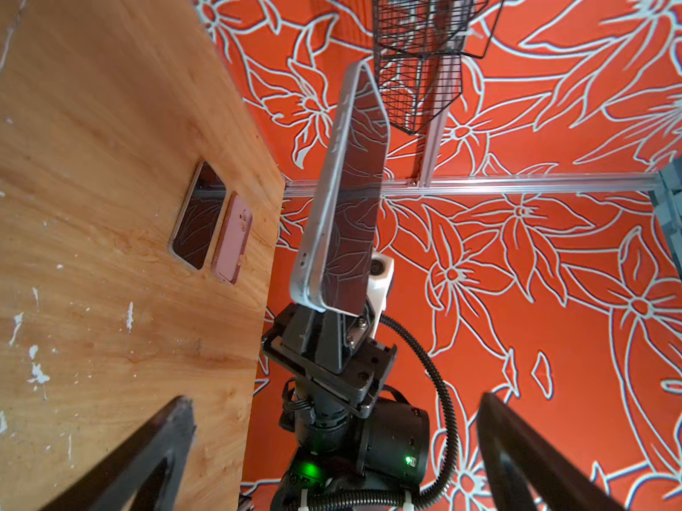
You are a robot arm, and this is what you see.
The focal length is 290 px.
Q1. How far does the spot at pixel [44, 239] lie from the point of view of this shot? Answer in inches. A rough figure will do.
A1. 9

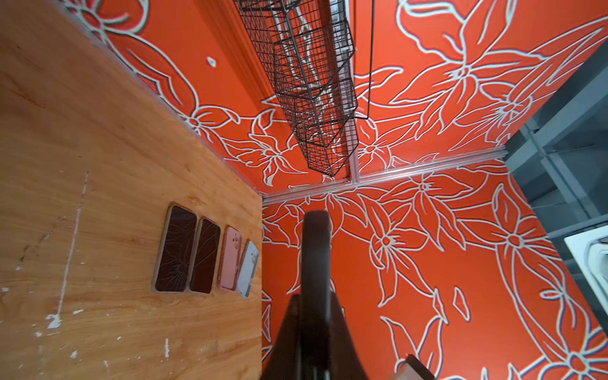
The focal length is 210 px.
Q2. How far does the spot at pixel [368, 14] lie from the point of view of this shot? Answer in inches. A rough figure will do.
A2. 14

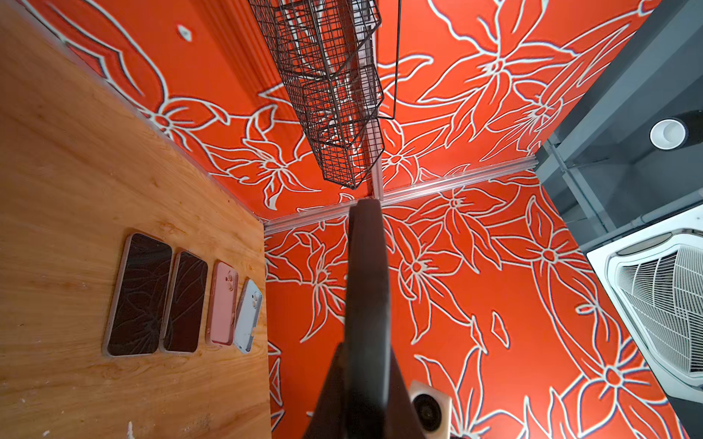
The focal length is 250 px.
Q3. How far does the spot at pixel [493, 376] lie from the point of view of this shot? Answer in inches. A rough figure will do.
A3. 26

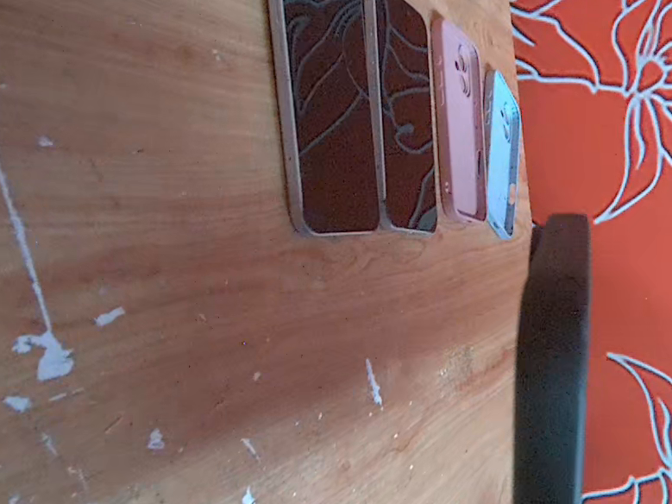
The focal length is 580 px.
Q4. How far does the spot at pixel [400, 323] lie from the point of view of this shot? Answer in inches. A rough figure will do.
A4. 15

